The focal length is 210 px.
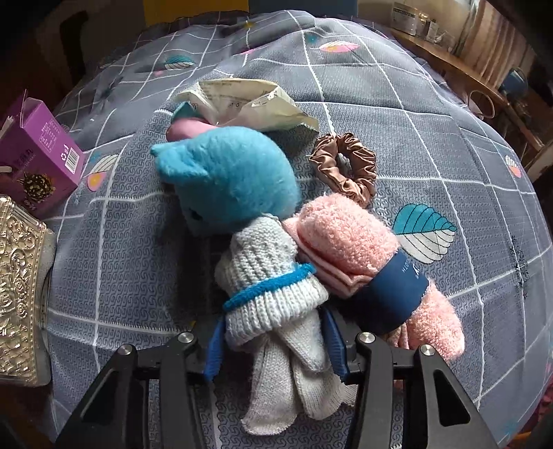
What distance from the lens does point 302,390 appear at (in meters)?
0.07

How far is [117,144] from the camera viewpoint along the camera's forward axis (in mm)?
186

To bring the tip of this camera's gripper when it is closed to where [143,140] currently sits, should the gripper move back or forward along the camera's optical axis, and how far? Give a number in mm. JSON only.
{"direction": "forward", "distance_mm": 34}

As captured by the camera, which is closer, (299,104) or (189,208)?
(189,208)

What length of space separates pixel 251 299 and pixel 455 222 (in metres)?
0.18

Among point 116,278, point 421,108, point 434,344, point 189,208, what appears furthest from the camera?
point 421,108

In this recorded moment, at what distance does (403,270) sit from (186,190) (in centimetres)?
11.0

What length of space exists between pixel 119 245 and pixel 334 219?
0.16 meters

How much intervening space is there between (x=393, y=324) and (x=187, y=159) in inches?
4.78

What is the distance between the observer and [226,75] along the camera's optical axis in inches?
8.33

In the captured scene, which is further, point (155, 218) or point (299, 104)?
point (299, 104)

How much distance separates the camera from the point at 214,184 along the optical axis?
85mm

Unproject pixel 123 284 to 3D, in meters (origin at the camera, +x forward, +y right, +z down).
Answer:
(0.127, -0.113, 0.032)

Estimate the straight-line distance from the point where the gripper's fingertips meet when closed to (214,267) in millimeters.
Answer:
45

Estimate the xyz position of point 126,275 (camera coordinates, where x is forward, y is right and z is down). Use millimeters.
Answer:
(129, -111, 25)

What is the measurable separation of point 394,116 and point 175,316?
0.28 m

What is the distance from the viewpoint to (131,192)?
0.15 metres

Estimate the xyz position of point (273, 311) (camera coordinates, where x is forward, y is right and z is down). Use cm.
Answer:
(7.7, -0.1, 2.6)

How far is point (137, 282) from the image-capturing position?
0.13 meters

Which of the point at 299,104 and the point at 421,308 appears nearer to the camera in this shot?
the point at 421,308

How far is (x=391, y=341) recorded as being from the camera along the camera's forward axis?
8.3 centimetres

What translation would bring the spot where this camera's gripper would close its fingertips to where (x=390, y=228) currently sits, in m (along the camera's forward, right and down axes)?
(0.009, 0.083, -0.046)

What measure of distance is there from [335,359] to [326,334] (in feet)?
0.05

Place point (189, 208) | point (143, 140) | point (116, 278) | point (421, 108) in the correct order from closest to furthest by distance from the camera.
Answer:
1. point (189, 208)
2. point (116, 278)
3. point (143, 140)
4. point (421, 108)

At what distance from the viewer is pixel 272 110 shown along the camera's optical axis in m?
0.13

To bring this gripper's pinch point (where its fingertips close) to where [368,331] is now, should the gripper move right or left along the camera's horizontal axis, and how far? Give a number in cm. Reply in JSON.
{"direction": "right", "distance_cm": 4.7}

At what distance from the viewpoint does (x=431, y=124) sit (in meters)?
0.18
